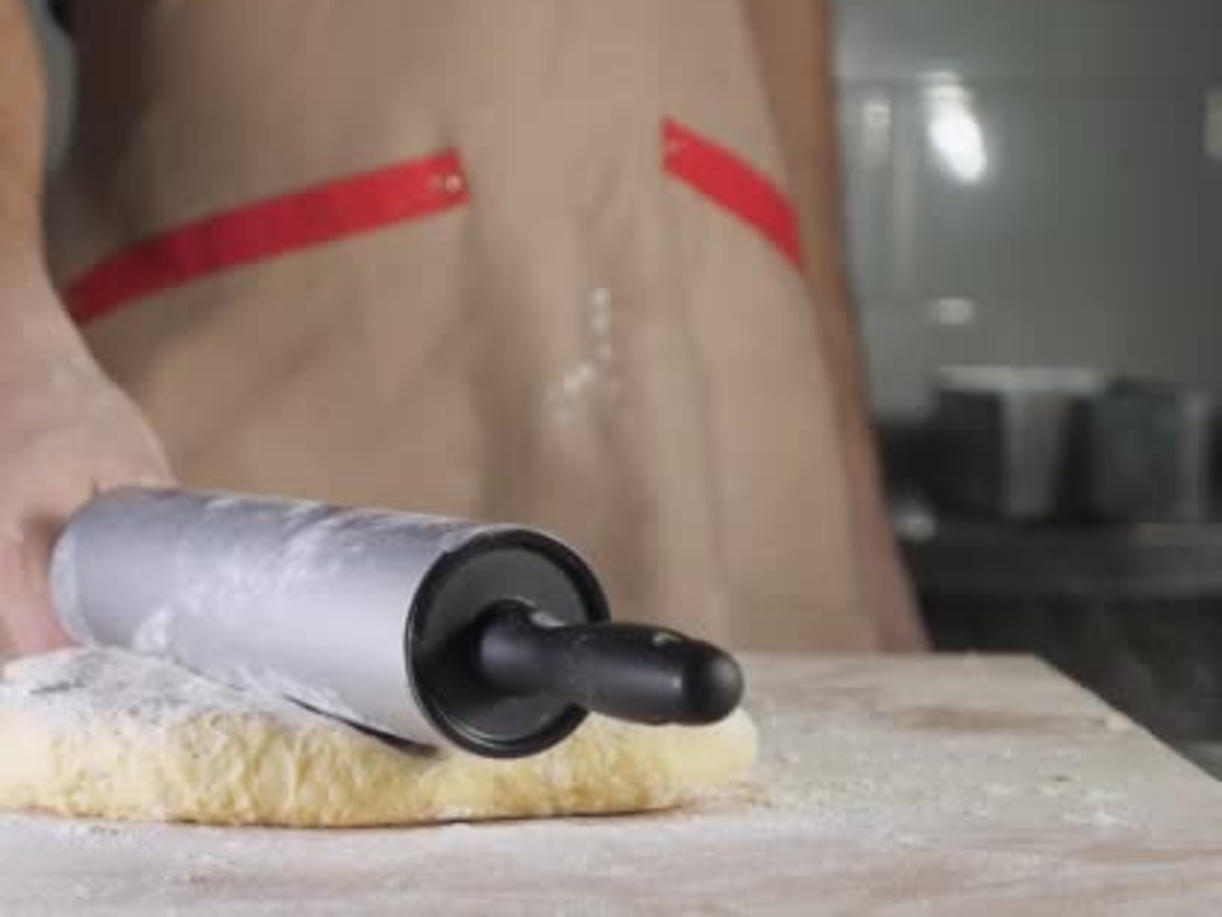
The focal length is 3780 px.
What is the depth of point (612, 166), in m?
1.647
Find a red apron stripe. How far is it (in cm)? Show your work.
Position in the image: (271, 230)
Edges: (66, 295), (462, 171)
Size in pixels = sqrt((462 - 66)^2 + (295 - 171)^2) = 415 px
Physical size: about 17.8 cm
Depth = focal length * physical size / size in pixels = 3780 * 17.8 / 415 = 162.1 cm
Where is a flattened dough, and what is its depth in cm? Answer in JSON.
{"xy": [274, 756], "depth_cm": 115.3}
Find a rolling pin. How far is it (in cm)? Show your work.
Position in the image: (380, 618)
Edges: (57, 554), (738, 689)
Size in pixels = sqrt((738 - 57)^2 + (689 - 554)^2) = 694 px
Physical size: about 21.0 cm
Depth = focal length * physical size / size in pixels = 3780 * 21.0 / 694 = 114.4 cm
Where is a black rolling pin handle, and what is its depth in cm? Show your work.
Position in the image: (609, 668)
Edges: (477, 642), (741, 692)
Size in pixels = sqrt((741 - 477)^2 + (692 - 642)^2) = 269 px
Physical size: about 7.5 cm
Depth = focal length * physical size / size in pixels = 3780 * 7.5 / 269 = 105.4 cm
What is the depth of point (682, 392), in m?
1.634
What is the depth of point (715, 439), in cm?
167.6
